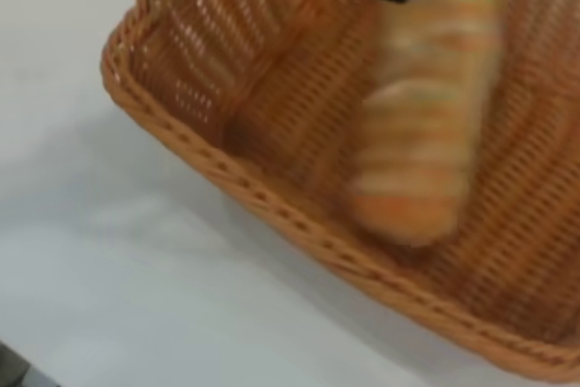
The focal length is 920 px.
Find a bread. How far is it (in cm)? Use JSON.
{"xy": [426, 108], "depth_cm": 44.3}
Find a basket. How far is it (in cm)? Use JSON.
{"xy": [290, 210], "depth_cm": 42.2}
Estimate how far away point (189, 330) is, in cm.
50.8
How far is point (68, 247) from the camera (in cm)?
54.5
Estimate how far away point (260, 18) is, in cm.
52.3
